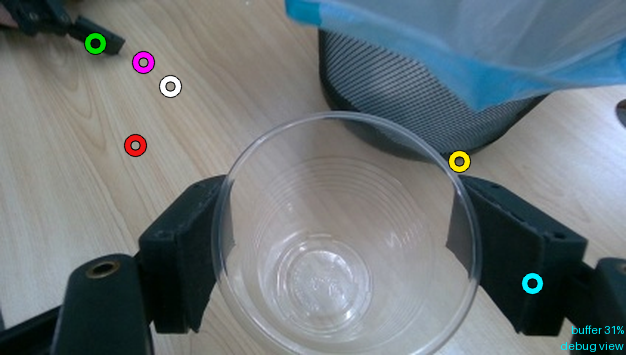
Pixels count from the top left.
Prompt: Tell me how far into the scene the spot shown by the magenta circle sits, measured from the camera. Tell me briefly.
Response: I'd say 31.7cm.

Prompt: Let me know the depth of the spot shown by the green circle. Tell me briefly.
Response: It's about 29.8cm away.

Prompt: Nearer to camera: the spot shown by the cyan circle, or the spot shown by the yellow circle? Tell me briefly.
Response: the spot shown by the cyan circle

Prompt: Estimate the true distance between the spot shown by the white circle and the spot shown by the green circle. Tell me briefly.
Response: Somewhere around 8.0cm.

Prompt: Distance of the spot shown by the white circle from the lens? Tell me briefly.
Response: Around 30.3cm.

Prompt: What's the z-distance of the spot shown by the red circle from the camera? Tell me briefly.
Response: 27.3cm, roughly.

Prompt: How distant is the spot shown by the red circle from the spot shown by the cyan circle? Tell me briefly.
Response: I get 28.9cm.

